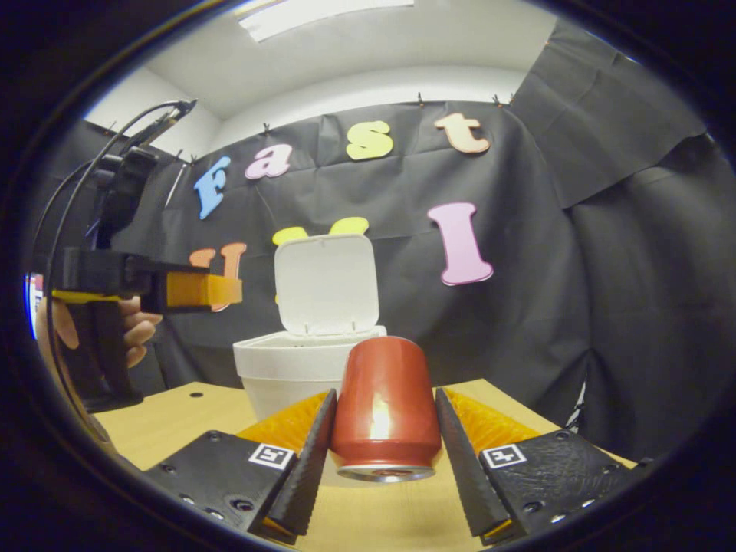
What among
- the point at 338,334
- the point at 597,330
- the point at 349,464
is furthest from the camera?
the point at 597,330

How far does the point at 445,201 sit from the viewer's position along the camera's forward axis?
77.9 centimetres

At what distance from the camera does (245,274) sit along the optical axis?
86.2 centimetres

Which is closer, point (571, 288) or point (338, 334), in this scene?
point (338, 334)

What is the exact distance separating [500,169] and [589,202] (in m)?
0.360

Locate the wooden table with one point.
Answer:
(188, 422)

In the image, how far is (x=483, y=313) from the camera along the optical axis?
711 millimetres

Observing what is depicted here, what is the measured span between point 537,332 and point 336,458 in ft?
2.699

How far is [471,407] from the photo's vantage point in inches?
4.03

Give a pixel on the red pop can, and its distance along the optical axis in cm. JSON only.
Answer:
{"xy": [386, 405], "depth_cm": 10.6}

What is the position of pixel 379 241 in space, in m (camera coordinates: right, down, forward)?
(0.039, -0.132, 0.812)

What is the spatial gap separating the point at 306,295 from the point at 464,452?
416 mm

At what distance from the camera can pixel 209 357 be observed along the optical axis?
81.5 centimetres

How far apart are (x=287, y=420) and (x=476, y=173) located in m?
0.937

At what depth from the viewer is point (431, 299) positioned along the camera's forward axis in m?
0.737

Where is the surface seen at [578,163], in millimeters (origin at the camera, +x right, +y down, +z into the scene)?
(694, -449, 509)

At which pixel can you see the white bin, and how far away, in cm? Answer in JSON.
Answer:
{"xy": [280, 369], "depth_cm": 25.5}

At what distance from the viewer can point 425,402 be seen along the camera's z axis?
115mm

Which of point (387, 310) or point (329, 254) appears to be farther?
point (387, 310)

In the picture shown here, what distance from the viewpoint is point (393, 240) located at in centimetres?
80.2
